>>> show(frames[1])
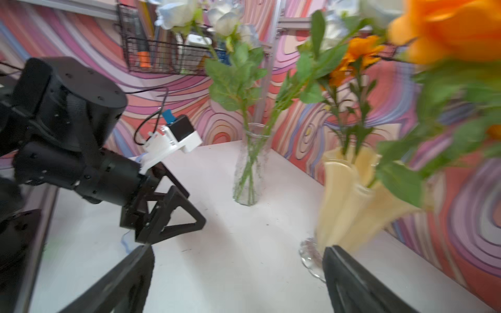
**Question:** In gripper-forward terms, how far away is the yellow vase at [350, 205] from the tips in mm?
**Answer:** Approx. 138 mm

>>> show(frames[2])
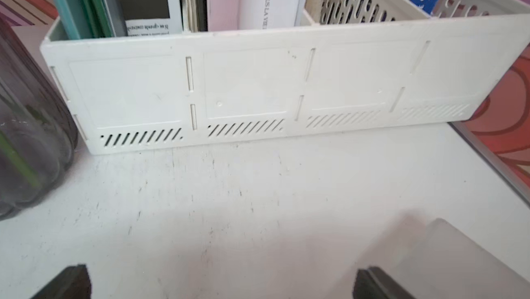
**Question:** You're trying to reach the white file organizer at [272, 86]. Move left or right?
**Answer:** Right

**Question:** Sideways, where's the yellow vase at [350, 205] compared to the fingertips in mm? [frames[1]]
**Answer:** Right: 157 mm

